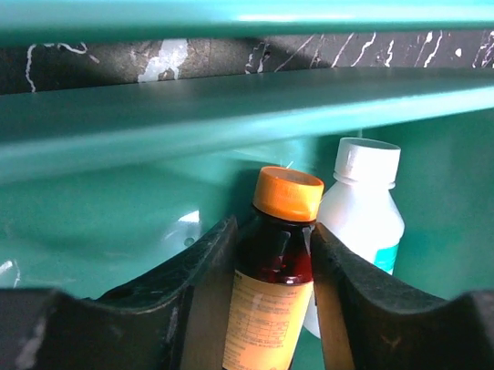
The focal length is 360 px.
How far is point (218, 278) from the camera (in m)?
0.108
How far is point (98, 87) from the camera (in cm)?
12.8
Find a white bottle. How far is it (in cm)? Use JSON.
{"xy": [358, 210], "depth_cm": 15.7}
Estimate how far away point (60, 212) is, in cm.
14.2
